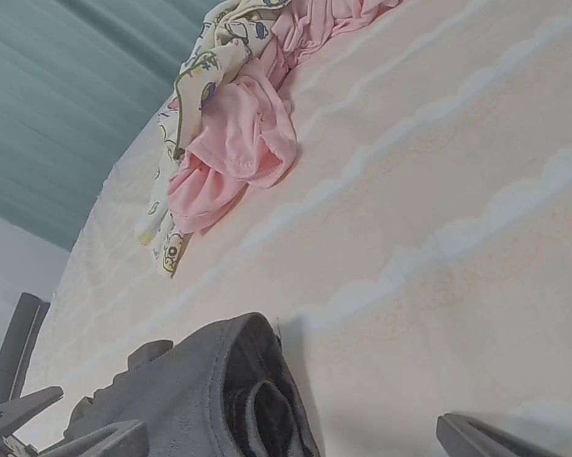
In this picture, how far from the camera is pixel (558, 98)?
11.5 cm.
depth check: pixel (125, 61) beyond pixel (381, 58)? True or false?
True.
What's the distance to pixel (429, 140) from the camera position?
15.8 cm.
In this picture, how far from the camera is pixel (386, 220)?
15.2 cm.
